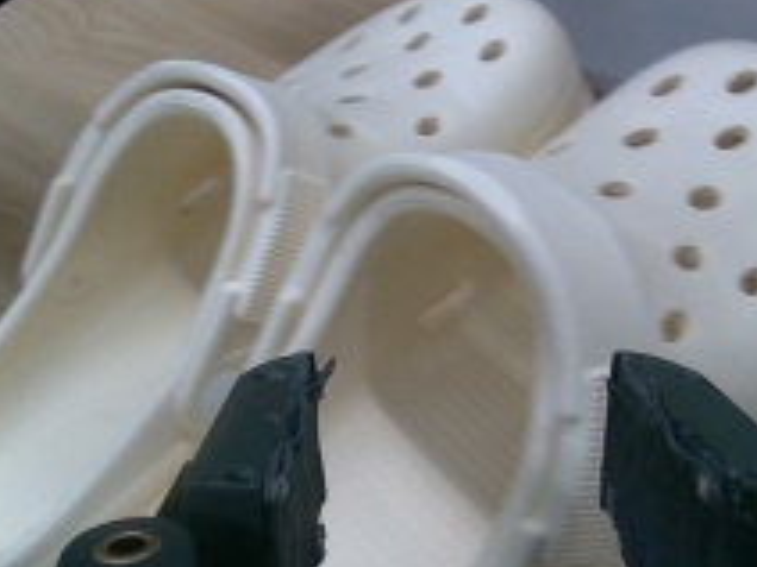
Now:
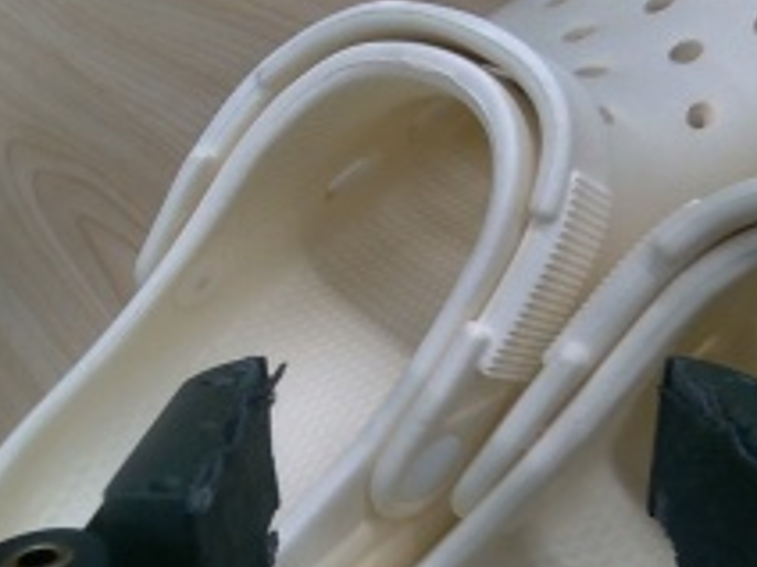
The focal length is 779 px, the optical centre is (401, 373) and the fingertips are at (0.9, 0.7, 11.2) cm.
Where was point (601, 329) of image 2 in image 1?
[304, 276]
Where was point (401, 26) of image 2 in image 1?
[179, 78]
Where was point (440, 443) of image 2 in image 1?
[223, 376]
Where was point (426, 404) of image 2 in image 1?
[204, 344]
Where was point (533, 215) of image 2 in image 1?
[260, 203]
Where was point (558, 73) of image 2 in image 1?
[277, 103]
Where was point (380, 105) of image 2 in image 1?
[193, 137]
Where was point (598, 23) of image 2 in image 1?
[368, 62]
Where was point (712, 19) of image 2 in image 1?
[450, 54]
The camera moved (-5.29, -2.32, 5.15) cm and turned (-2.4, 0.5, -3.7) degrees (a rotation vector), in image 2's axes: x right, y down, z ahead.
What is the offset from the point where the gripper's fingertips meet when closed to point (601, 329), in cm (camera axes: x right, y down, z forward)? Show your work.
In image 1: (304, 276)
Lens distortion: small
Corrected for the turn = (304, 276) rotated by (2.4, -0.5, 3.7) degrees = (304, 236)
Parallax in x = 304 − 601 = -297 px
Pixels from centre = 304 − 401 = -97 px
Depth = (focal length × move right − pixels from centre × move ahead) / parallax = (779 × (-5.29) − (-97) × 5.15) / (-297) = (-4120.91 − (-499.55)) / (-297) = -3621.36 / (-297) = 12.2 cm
Right of the camera = (x − centre x) × depth / focal length = (601 − 401) × 12.2 / 779 = 3.1 cm
Down from the camera = (y − centre y) × depth / focal length = (329 − 373) × 12.2 / 779 = -0.7 cm
From the fingertips = (right, down, depth) − fingertips = (3.1, -0.7, 12.2) − (0.9, 0.7, 11.2) = (2.2, -1.4, 1.0) cm
Between the fingers? maybe
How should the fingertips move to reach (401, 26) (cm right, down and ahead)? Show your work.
In image 1: (179, 78)
Lens distortion: small
Corrected for the turn = (179, 78) rotated by (2.4, -0.5, 3.7) degrees = (189, 25)
Parallax in x = 189 − 401 = -212 px
Pixels from centre = 189 − 401 = -212 px
Depth = (focal length × move right − pixels from centre × move ahead) / parallax = (779 × (-5.29) − (-212) × 5.15) / (-212) = (-4120.91 − (-1091.8)) / (-212) = -3029.11 / (-212) = 14.3 cm
Right of the camera = (x − centre x) × depth / focal length = (401 − 401) × 14.3 / 779 = 0.0 cm
Down from the camera = (y − centre y) × depth / focal length = (26 − 373) × 14.3 / 779 = -6.4 cm
From the fingertips = (right, down, depth) − fingertips = (0.0, -6.4, 14.3) − (0.9, 0.7, 11.2) = (-0.9, -7.1, 3.1) cm
Between the fingers? no
